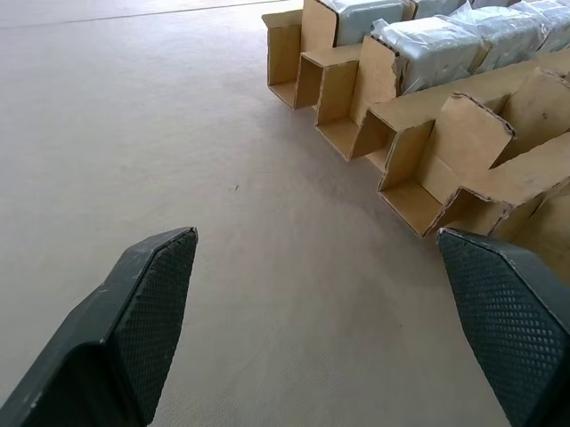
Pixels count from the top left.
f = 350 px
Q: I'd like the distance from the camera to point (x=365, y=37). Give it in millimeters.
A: Around 139 millimeters.
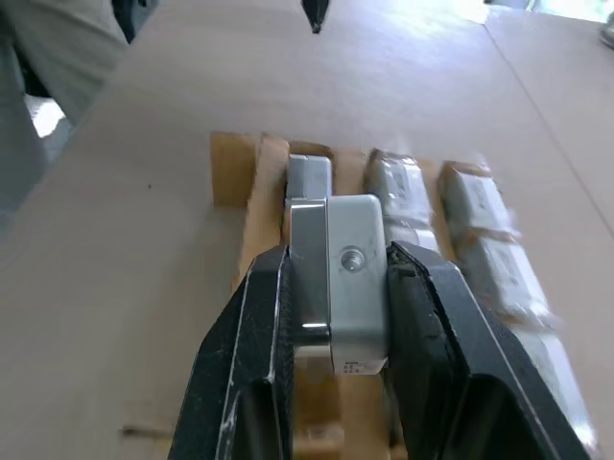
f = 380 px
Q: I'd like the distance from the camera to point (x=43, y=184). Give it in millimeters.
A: Around 226 millimeters.
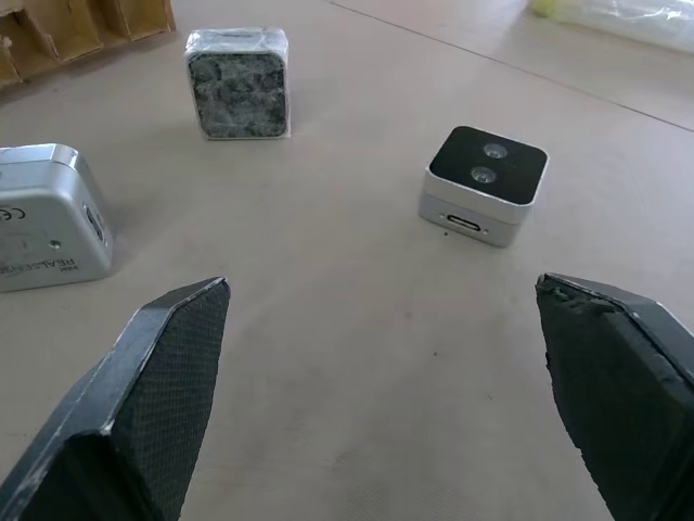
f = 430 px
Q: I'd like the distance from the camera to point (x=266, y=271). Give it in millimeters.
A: Around 152 millimeters.
